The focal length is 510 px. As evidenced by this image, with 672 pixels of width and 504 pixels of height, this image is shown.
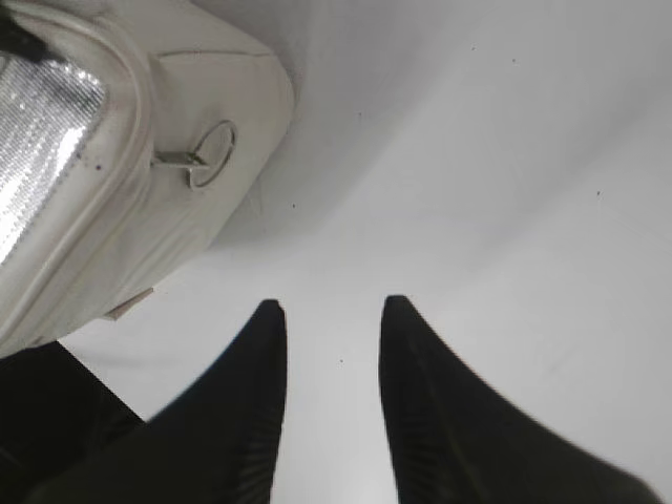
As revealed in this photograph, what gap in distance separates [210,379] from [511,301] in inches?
8.68

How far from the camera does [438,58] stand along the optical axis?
0.252 metres

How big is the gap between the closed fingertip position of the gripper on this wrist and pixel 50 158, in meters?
0.092

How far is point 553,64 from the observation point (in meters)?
0.241

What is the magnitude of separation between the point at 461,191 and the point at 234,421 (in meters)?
0.214

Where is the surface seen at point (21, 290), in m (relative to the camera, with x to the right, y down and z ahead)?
(-0.095, 0.017, 0.157)

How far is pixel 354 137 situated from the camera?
0.272 meters

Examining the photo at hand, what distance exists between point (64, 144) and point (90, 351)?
0.831ft

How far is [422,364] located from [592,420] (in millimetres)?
240

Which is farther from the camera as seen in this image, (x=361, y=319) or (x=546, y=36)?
(x=361, y=319)

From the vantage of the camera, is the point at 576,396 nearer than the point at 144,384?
Yes

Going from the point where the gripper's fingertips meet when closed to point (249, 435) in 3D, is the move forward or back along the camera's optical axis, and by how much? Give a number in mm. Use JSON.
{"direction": "back", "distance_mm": 43}

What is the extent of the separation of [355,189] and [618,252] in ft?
0.442

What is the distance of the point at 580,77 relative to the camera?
9.44 inches

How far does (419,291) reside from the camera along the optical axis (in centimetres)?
28.4

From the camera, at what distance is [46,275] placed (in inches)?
5.99

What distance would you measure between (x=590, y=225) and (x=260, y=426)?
8.60 inches

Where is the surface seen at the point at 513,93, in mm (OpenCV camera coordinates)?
(84, -67, 248)

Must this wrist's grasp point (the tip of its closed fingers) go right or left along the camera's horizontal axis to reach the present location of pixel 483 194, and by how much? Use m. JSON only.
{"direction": "right", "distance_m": 0.075}

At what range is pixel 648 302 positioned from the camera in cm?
25.7

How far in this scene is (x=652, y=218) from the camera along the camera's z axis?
9.73 inches

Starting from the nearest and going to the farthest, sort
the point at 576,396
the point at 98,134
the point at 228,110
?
the point at 98,134, the point at 228,110, the point at 576,396

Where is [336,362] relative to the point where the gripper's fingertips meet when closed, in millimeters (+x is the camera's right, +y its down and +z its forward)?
(0, 52, 187)

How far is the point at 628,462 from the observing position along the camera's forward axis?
0.917 ft

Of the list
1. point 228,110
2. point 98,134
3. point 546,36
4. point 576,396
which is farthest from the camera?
point 576,396

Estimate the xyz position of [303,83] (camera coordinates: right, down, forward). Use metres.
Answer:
(-0.018, -0.079, 0.271)

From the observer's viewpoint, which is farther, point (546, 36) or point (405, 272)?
point (405, 272)
